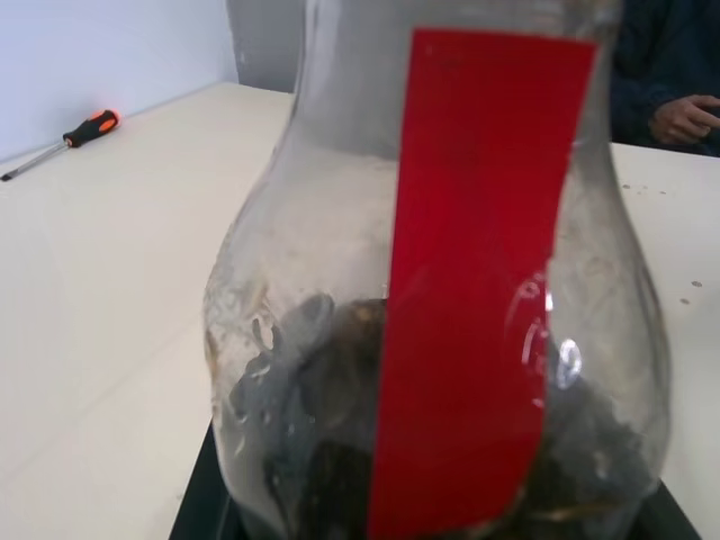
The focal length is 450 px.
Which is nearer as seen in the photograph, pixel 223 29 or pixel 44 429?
pixel 44 429

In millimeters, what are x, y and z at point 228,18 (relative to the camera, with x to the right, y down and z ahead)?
(-223, -433, 745)

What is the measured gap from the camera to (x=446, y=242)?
79 millimetres

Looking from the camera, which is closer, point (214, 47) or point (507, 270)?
point (507, 270)

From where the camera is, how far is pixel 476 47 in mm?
80

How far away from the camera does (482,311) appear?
0.244 feet

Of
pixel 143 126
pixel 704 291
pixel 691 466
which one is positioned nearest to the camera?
pixel 691 466

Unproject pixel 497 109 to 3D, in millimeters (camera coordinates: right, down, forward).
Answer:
(26, -31, 82)

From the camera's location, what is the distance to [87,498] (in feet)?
0.683

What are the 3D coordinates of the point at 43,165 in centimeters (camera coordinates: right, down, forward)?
(-37.4, -12.6, 51.6)

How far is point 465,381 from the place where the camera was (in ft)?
0.218

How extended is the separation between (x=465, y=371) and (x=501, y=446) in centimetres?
1.2

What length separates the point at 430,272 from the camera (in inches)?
3.03

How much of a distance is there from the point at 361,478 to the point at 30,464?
24.3 centimetres

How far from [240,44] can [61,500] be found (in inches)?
29.69

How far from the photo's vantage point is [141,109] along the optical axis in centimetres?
66.0

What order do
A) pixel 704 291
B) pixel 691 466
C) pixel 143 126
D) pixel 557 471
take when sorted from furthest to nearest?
1. pixel 143 126
2. pixel 704 291
3. pixel 691 466
4. pixel 557 471

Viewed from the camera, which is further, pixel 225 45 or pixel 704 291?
pixel 225 45

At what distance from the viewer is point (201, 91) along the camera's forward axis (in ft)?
2.476

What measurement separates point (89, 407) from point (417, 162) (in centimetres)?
25.4

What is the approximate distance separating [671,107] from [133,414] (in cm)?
92.7

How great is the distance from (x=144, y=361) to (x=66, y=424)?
2.04 inches

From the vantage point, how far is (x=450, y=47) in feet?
0.260
